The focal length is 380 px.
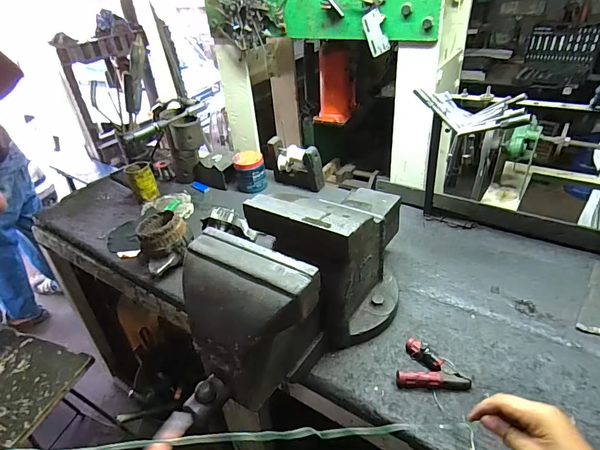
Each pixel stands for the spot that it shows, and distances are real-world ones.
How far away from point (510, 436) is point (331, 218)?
1.100 ft

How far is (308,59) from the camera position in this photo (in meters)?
1.368

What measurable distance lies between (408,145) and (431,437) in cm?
81.6

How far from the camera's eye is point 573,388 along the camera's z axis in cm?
60.5

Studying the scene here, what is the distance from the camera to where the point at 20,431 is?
964mm

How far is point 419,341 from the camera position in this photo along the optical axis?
67.9 centimetres

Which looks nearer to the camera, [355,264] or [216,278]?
[216,278]

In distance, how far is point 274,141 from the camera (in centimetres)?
117.2

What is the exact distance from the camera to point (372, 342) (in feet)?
2.323

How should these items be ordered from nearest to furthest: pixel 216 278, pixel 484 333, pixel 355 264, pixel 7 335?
pixel 216 278 < pixel 355 264 < pixel 484 333 < pixel 7 335

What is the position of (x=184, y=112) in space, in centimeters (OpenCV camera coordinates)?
(-34.4, -33.5, 113.4)

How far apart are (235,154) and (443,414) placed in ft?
2.992

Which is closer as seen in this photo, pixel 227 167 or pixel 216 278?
pixel 216 278

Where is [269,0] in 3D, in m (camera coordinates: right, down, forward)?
(-0.087, -0.640, 1.093)

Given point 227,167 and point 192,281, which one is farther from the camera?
point 227,167

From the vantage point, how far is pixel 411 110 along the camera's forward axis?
109.1 centimetres

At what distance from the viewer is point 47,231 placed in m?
1.167

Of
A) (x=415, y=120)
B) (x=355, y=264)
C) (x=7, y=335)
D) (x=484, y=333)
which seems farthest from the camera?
(x=7, y=335)

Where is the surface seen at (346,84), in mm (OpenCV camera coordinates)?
(162, -486, 1323)

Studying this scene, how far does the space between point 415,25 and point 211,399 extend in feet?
3.090

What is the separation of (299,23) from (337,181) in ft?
1.868

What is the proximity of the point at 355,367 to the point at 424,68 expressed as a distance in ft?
2.581

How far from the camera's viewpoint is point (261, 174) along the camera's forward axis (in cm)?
118.2
